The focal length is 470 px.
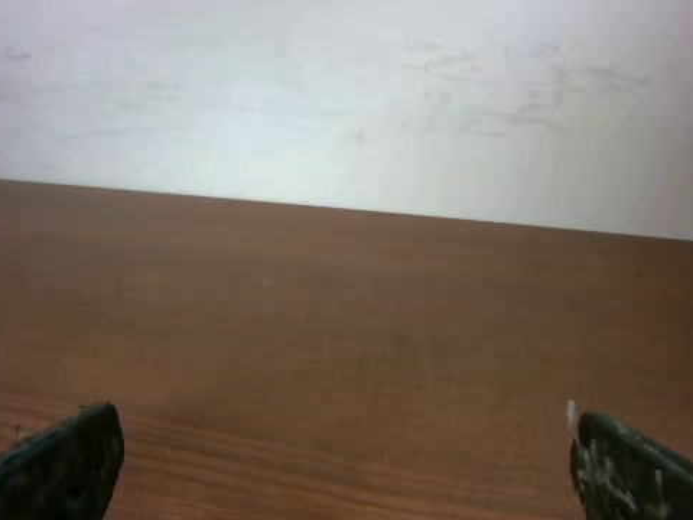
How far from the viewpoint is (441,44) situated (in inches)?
20.87

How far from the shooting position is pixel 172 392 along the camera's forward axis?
0.336 meters

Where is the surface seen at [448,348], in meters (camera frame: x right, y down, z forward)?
(0.085, 0.074, 0.388)

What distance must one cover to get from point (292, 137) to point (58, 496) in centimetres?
56.6

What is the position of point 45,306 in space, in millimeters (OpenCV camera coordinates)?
(-271, 42, 422)

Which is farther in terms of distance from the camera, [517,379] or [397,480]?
[517,379]

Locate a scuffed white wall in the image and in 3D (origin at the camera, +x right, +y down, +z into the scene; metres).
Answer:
(325, 100), at (-0.026, -0.197, 0.579)

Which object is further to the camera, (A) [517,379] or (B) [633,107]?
(B) [633,107]

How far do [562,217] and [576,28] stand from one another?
22.2 centimetres

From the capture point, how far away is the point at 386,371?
0.361 m

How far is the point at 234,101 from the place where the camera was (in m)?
0.596

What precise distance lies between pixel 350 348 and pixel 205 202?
1.182ft

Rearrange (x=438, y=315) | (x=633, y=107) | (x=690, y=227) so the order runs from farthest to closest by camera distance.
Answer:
(x=690, y=227) → (x=633, y=107) → (x=438, y=315)

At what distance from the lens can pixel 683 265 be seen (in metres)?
0.528

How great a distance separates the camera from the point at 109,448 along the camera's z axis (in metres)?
0.090

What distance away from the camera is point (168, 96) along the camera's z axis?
60.5 centimetres

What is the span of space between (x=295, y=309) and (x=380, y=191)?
25.4 cm

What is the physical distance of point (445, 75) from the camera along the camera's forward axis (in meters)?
0.545
